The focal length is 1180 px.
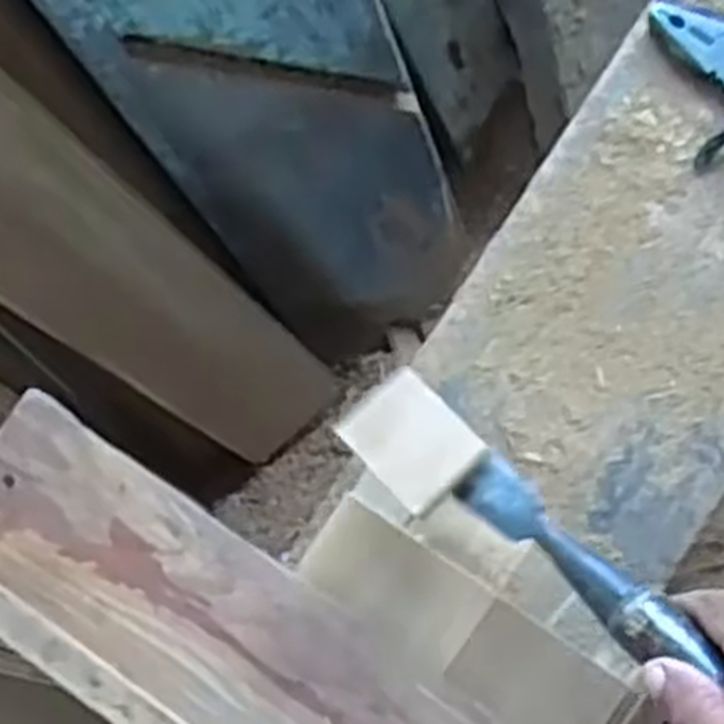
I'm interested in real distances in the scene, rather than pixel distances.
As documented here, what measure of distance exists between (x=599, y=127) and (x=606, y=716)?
32.1 centimetres

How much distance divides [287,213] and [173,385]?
17.2 cm

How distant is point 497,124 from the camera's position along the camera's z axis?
1145mm

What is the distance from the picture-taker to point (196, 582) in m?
0.620

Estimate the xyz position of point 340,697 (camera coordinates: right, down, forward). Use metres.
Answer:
(-0.011, 0.174, 0.593)

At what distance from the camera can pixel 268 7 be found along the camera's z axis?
0.807m

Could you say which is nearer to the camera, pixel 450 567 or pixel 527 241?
pixel 450 567

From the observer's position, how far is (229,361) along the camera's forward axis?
1.022 metres

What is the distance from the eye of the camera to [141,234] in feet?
2.841

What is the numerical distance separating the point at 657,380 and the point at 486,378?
0.306ft

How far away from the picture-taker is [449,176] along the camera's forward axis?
44.69 inches

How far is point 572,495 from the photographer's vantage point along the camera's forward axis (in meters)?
0.635

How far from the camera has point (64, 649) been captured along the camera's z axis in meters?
0.616

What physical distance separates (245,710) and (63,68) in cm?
44.0

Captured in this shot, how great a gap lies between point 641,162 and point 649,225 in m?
0.035

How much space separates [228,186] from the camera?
3.101 feet

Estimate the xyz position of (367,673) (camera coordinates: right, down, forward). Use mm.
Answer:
(3, 162, 595)

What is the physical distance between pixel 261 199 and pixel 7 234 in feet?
0.770

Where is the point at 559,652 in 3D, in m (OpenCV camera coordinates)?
(0.102, 0.150, 0.588)
